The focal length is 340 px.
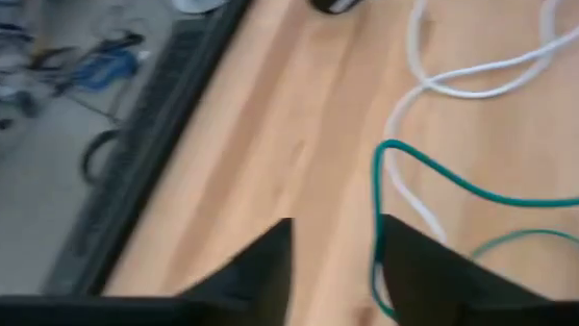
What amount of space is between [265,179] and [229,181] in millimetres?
34

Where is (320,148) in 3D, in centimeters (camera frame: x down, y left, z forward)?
(-1.3, -2.7, 29.7)

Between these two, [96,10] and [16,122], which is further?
[96,10]

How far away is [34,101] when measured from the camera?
6.064 ft

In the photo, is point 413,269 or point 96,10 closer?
point 413,269

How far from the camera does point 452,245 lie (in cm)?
22.8

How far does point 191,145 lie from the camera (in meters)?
0.345

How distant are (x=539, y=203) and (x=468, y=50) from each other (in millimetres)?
149

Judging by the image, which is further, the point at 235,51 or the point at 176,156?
the point at 235,51

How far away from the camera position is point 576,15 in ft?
0.913

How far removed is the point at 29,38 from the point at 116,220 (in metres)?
2.459

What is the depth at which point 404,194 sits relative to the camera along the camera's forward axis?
0.255 metres

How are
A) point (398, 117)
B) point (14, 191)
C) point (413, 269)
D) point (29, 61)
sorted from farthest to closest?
point (29, 61), point (14, 191), point (398, 117), point (413, 269)

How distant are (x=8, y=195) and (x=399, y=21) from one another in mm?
1891

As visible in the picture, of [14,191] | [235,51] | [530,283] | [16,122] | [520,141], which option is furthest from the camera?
[16,122]

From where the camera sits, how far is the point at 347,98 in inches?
12.31

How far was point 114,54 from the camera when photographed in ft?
5.925

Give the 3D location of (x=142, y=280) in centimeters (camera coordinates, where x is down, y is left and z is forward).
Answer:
(10.1, 12.6, 29.2)

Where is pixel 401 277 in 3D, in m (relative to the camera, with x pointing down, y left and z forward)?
(0.030, -0.029, 0.086)

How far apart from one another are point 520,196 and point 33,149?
2009 mm

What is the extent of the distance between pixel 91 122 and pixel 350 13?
63.63 inches

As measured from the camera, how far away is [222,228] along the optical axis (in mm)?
291

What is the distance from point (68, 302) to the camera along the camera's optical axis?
0.035m
